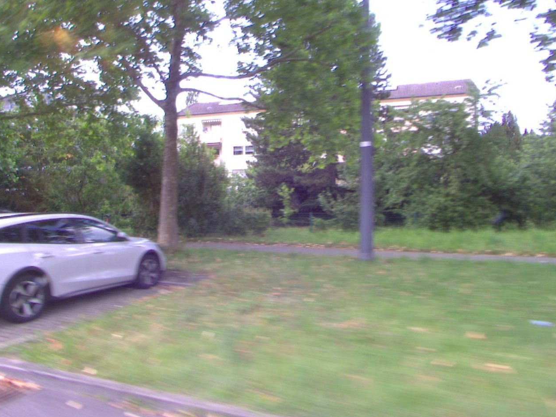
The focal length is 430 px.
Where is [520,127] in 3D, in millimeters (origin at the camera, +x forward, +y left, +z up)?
(45944, -24964, 8015)

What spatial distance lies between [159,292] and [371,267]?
5.18 m

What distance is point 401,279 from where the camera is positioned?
8423mm

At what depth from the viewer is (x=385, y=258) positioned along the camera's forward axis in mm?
12530

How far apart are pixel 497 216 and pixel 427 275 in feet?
47.5

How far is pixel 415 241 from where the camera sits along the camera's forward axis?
1522 centimetres

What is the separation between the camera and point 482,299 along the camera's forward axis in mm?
6381

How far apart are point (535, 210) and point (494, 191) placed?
11.4 feet

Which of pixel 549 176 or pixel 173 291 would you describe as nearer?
pixel 173 291

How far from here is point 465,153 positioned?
19.8m

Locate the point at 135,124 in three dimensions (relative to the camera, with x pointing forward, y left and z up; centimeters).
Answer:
(2075, 690, 394)

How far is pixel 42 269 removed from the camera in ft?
19.8

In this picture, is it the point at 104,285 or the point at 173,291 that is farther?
the point at 173,291

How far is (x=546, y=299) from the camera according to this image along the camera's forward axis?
637 centimetres

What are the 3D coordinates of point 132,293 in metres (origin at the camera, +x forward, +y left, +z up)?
(7.93, 2.72, -1.53)

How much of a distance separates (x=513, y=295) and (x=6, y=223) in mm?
7127

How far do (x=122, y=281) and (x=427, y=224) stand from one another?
15.4 m

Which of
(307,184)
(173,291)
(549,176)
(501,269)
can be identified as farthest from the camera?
(307,184)

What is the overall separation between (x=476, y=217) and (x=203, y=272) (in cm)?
1478

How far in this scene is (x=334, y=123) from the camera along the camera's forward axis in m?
12.8

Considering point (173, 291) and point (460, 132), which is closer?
point (173, 291)

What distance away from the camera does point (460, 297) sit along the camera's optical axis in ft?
20.2

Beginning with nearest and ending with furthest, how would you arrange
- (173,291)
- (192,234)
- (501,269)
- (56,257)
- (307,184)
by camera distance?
1. (56,257)
2. (173,291)
3. (501,269)
4. (192,234)
5. (307,184)
